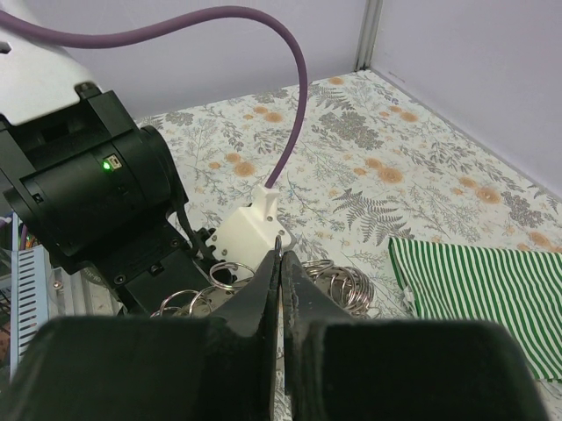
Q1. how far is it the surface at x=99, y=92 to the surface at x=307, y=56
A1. Roughly 31.4 inches in a straight line.

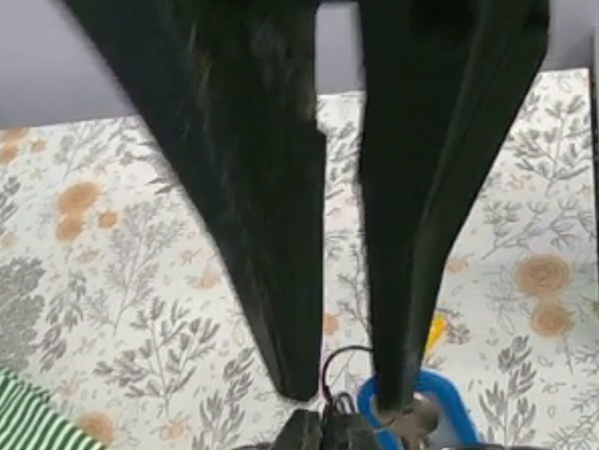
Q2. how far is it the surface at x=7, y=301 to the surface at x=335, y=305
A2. Roughly 12.1 inches in a straight line.

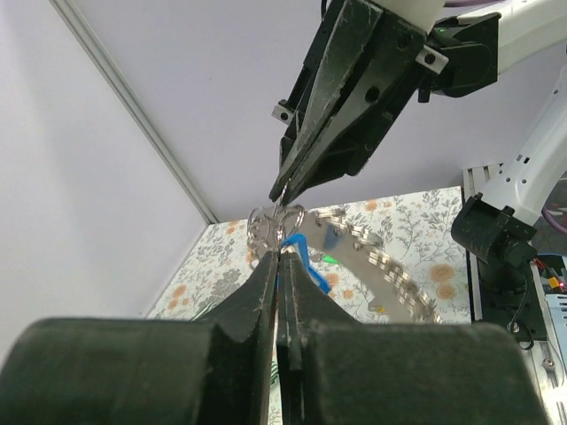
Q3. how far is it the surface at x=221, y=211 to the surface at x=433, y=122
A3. Roughly 25.8 inches in a straight line.

